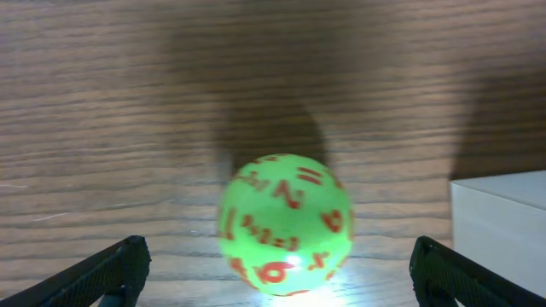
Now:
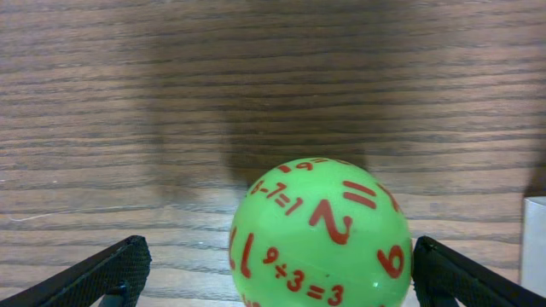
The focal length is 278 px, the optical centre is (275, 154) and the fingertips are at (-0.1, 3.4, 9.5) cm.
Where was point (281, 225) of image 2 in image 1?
[254, 199]
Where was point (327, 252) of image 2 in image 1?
[286, 214]
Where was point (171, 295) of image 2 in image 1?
[170, 278]
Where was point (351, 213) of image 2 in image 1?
[303, 188]
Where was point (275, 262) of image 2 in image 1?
[250, 224]
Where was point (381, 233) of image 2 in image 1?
[325, 201]
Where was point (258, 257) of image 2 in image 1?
[238, 222]
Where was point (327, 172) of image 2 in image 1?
[287, 162]
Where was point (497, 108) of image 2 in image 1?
[423, 113]
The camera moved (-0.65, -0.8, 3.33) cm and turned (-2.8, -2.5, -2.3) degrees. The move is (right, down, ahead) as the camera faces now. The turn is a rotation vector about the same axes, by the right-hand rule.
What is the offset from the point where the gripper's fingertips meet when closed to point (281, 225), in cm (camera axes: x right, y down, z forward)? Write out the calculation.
Same point in image 1: (254, 199)
Lens distortion: small
With the camera's turn undone = (254, 199) rotated by (2.8, 2.5, 2.3) degrees = (265, 184)
Parallax in y = 184 - 225 = -41 px
Pixels from centre = 184 - 154 = 30 px
Depth = (focal length * move down - pixels from centre * move ahead) / parallax = (278 * (-0.8) - 30 * 3.33) / (-41) = (-222.4 - 99.9) / (-41) = -322.3 / (-41) = 7.9 cm
Right of the camera = (x - centre x) * depth / focal length = (281 - 275) * 7.9 / 278 = 0.2 cm
Down from the camera = (y - centre y) * depth / focal length = (225 - 154) * 7.9 / 278 = 2.0 cm
Offset = (right, down, depth) - fingertips = (0.2, 2.0, 7.9) - (-0.1, 3.4, 9.5) = (0.3, -1.4, -1.6) cm
Is that point where the fingertips would close? no
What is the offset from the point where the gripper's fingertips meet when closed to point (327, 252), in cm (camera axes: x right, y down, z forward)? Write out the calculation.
Same point in image 1: (286, 214)
Lens distortion: small
With the camera's turn undone = (286, 214) rotated by (2.8, 2.5, 2.3) degrees = (296, 201)
Parallax in y = 201 - 252 = -51 px
Pixels from centre = 201 - 154 = 47 px
Depth = (focal length * move down - pixels from centre * move ahead) / parallax = (278 * (-0.8) - 47 * 3.33) / (-51) = (-222.4 - 156.51) / (-51) = -378.91 / (-51) = 7.4 cm
Right of the camera = (x - centre x) * depth / focal length = (327 - 275) * 7.4 / 278 = 1.4 cm
Down from the camera = (y - centre y) * depth / focal length = (252 - 154) * 7.4 / 278 = 2.6 cm
Offset = (right, down, depth) - fingertips = (1.4, 2.6, 7.4) - (-0.1, 3.4, 9.5) = (1.5, -0.8, -2.1) cm
Is that point where the fingertips would close? maybe
